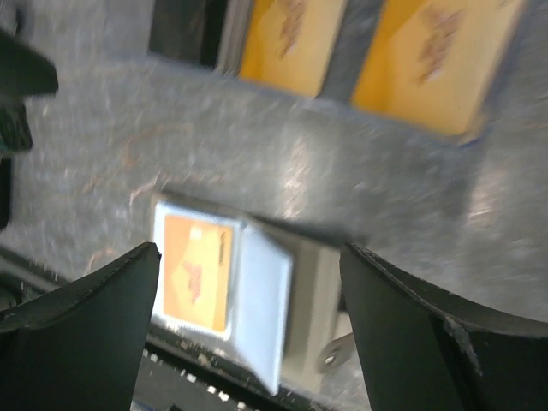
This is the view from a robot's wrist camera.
Direction to move the gripper sideways, away from the gold card seen at (442,38): left.
In the image, the sideways direction away from the orange-gold card seen at (293,25) for the gripper is left.
